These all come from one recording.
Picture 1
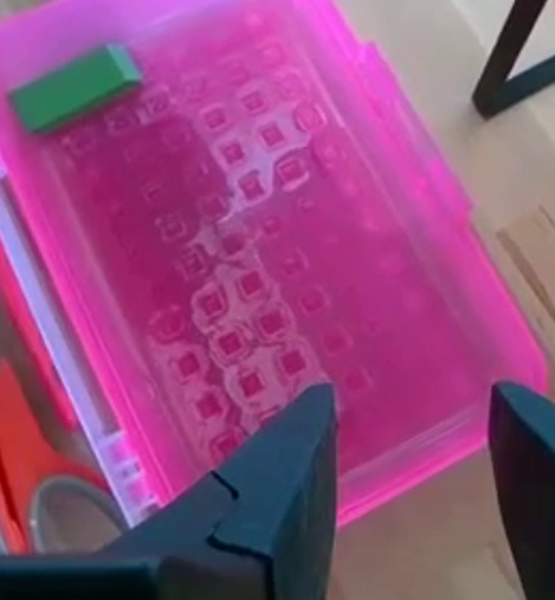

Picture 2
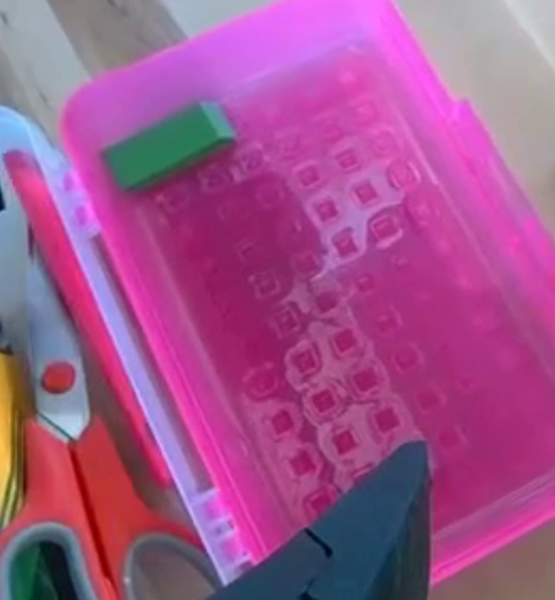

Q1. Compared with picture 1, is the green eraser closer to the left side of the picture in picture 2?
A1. no

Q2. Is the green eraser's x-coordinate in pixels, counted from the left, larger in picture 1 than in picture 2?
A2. no

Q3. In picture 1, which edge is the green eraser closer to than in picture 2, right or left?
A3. left

